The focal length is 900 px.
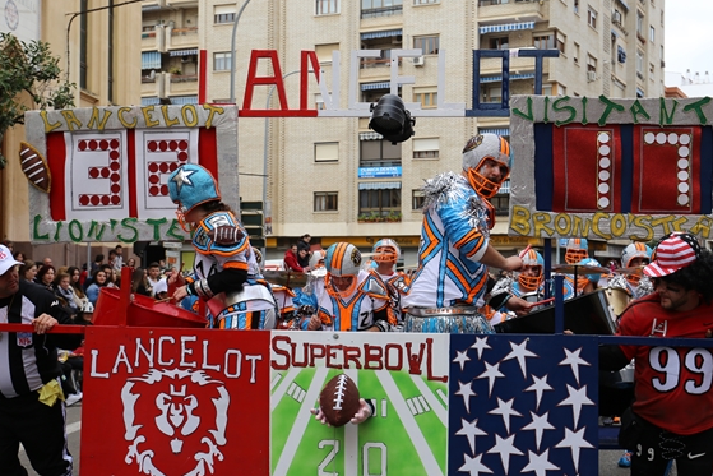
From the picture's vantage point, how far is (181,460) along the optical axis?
193 inches

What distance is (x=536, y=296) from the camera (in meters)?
8.92

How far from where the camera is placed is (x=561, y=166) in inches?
205

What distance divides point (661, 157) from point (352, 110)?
2.24m

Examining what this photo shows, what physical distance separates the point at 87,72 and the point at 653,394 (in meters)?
23.7

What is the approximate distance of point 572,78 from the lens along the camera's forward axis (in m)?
47.9

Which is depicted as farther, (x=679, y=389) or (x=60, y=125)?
(x=60, y=125)

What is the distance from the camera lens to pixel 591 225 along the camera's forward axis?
5193 millimetres

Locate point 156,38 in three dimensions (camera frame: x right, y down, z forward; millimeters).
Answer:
(-10988, -10922, 50291)

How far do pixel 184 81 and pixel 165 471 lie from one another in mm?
46186

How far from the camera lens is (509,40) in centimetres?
4526

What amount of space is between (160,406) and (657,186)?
10.1 ft

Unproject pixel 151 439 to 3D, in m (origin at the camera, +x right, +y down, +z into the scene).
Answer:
(-1.12, 1.10, 4.94)

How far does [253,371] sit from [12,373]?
1572mm

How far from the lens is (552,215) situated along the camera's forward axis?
522 cm

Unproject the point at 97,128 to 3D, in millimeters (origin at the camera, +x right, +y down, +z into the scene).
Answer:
(-1744, -738, 6171)

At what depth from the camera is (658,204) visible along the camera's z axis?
17.0ft

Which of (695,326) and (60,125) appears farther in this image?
(60,125)

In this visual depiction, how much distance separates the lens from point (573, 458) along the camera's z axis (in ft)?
15.1

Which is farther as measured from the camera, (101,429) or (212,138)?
(212,138)

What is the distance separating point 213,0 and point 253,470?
4626 cm
